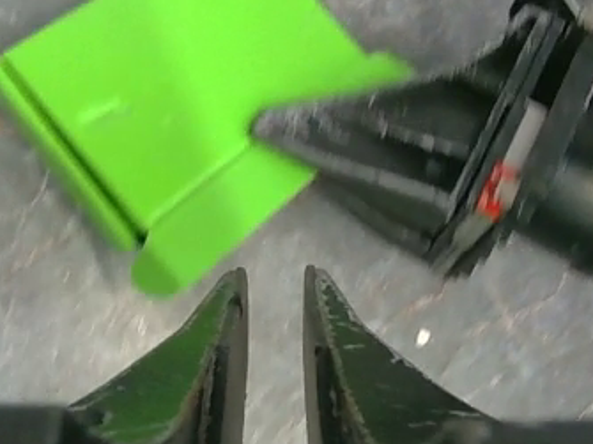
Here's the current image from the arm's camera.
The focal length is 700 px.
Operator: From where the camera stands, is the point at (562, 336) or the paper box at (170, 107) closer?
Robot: The paper box at (170, 107).
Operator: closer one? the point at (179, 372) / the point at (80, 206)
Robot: The point at (179, 372).
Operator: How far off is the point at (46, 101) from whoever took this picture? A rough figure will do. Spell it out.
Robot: Twenty-four centimetres.
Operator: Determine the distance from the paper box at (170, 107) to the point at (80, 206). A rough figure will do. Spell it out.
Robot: Five centimetres.
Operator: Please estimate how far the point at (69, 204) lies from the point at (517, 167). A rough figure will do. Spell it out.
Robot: Sixteen centimetres.
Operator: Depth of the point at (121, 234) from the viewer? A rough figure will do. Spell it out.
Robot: Twenty-four centimetres.
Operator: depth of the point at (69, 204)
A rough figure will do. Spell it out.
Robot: Twenty-six centimetres.
